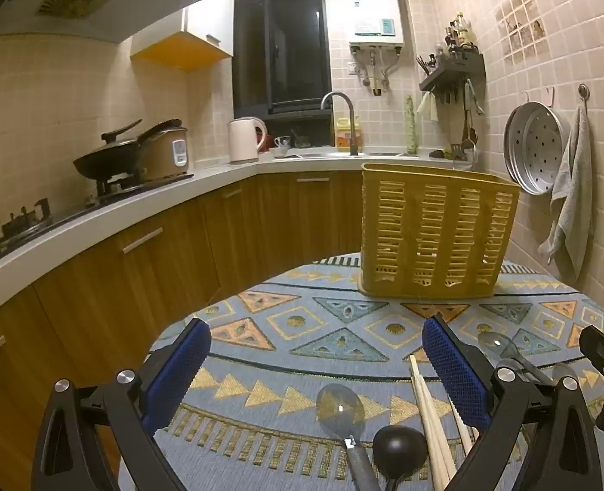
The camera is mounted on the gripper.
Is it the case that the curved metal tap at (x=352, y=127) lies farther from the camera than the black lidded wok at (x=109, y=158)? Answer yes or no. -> Yes.
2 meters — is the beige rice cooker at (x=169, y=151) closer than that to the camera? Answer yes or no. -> Yes.
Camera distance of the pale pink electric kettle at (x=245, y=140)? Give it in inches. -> 49.7 inches.
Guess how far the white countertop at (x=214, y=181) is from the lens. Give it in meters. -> 0.846 meters.
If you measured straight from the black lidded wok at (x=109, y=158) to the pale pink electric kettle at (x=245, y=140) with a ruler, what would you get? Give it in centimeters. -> 74.9 centimeters.
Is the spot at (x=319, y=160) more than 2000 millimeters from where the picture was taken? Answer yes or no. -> No.
